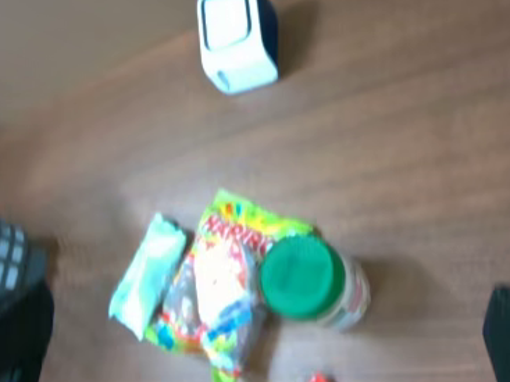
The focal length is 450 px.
<question>Align with the green-lidded jar: left or right? Return JSON.</question>
<answer>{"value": "right"}</answer>
<question>Advance the TCP 500 millimetres along its approach direction: would it remain short of the green-lidded jar? Return JSON.</question>
<answer>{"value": false}</answer>
